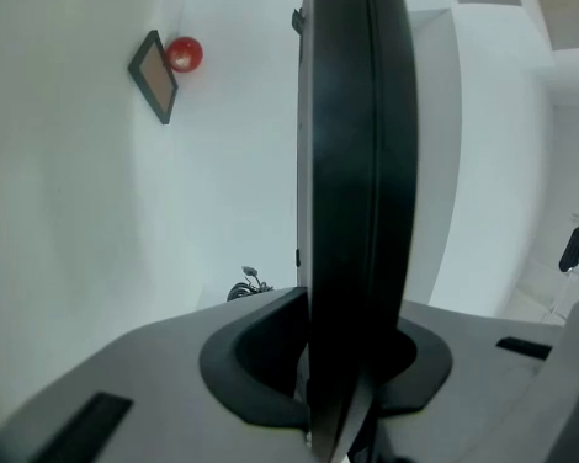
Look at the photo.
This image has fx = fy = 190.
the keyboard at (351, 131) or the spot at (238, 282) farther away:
the spot at (238, 282)
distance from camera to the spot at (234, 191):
19 in
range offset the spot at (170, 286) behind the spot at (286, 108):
3 in
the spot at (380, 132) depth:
2 in
